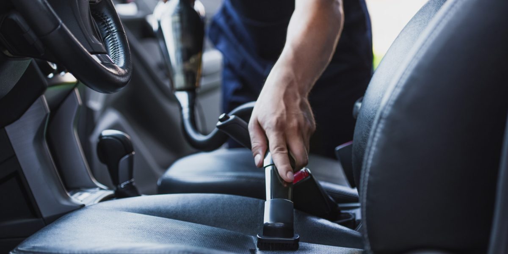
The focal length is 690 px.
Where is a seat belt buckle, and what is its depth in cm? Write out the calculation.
Location: (313, 196)
Edges: (294, 174), (334, 220)
Span in pixels = √((334 - 294)² + (220 - 174)²) = 61 px
Real span ≈ 11.4 cm
Distance = focal length × real span / span in pixels = 690 × 11.4 / 61 = 129.0 cm
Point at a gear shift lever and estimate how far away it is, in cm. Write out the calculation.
Location: (118, 161)
Edges: (109, 129), (128, 196)
Span in pixels = √((128 - 109)² + (196 - 129)²) = 70 px
Real span ≈ 14.6 cm
Distance = focal length × real span / span in pixels = 690 × 14.6 / 70 = 143.9 cm
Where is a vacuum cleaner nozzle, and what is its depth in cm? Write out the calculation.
Location: (277, 213)
Edges: (268, 152), (280, 249)
Span in pixels = √((280 - 268)² + (249 - 152)²) = 98 px
Real span ≈ 15.8 cm
Distance = focal length × real span / span in pixels = 690 × 15.8 / 98 = 111.2 cm
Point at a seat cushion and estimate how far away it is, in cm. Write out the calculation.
Location: (244, 175)
Edges: (166, 172), (346, 178)
Span in pixels = √((346 - 166)² + (178 - 172)²) = 180 px
Real span ≈ 40.8 cm
Distance = focal length × real span / span in pixels = 690 × 40.8 / 180 = 156.4 cm
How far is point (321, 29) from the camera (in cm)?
142.9
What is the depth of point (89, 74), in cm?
104.5
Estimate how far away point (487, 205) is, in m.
0.92
